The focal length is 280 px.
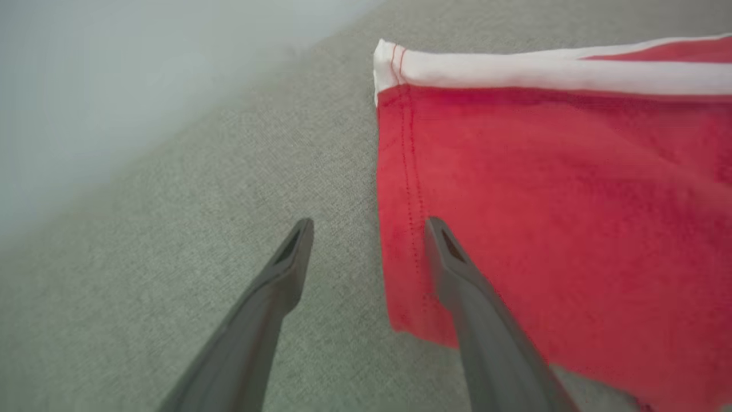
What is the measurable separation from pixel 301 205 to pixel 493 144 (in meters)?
0.107

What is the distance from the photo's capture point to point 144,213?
0.159m

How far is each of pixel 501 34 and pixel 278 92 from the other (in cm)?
17.1

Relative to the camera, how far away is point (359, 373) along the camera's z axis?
11.4 centimetres

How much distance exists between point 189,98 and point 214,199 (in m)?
0.231

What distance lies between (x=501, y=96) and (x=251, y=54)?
0.978ft

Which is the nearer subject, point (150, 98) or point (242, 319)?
point (242, 319)

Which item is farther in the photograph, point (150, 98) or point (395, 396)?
point (150, 98)

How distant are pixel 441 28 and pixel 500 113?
0.108m

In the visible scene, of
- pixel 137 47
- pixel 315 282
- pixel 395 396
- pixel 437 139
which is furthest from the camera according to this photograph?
pixel 137 47

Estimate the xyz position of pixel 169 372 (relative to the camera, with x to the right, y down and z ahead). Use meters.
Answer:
(-0.088, 0.069, 0.119)

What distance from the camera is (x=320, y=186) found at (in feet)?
0.502

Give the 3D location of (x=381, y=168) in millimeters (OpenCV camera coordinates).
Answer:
(8, -28, 149)

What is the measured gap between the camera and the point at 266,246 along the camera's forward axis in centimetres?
14.0

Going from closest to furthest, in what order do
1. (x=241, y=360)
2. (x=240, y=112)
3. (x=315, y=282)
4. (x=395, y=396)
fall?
(x=241, y=360) → (x=395, y=396) → (x=315, y=282) → (x=240, y=112)

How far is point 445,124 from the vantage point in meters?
0.156

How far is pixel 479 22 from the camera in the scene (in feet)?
0.681

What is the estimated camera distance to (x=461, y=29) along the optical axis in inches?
8.08

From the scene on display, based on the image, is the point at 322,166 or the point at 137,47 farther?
the point at 137,47

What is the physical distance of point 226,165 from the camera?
6.61 inches

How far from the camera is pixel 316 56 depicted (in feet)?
0.689

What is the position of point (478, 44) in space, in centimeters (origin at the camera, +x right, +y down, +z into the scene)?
(8.3, -12.9, 19.6)
